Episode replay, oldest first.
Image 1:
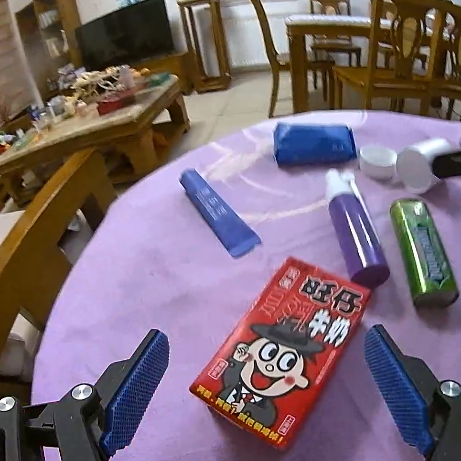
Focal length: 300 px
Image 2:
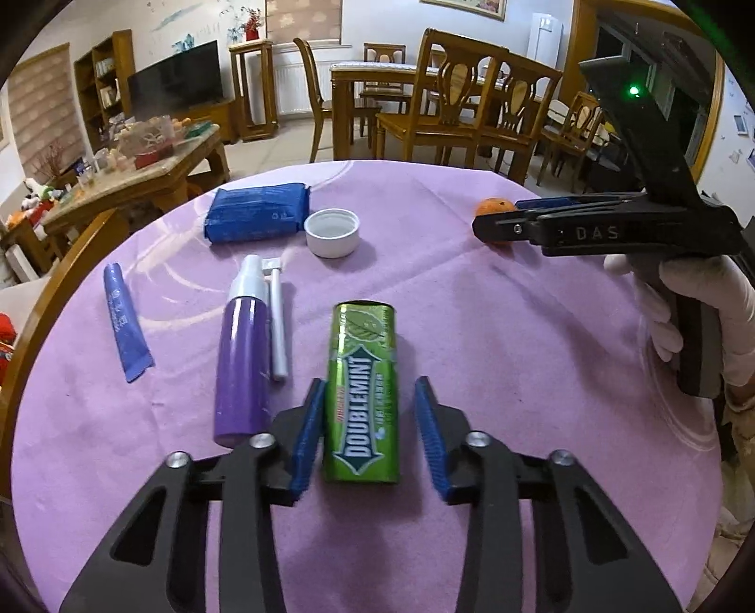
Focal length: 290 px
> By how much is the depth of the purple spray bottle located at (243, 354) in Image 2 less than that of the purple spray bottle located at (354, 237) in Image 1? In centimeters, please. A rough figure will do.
5cm
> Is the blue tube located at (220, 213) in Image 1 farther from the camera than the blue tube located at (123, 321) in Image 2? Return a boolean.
True
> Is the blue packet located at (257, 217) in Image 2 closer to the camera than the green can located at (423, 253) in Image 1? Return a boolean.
False
